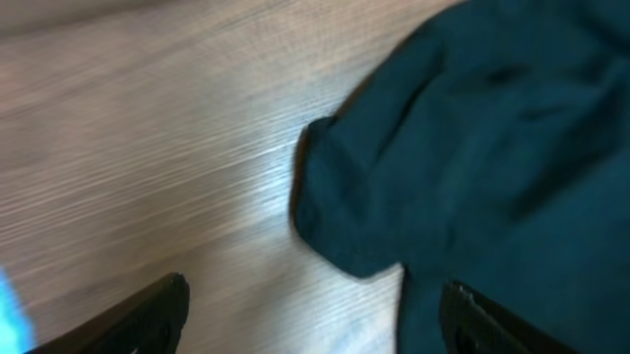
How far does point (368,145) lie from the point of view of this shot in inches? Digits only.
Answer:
9.1
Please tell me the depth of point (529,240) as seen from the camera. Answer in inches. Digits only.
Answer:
10.2
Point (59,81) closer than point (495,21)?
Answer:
Yes.
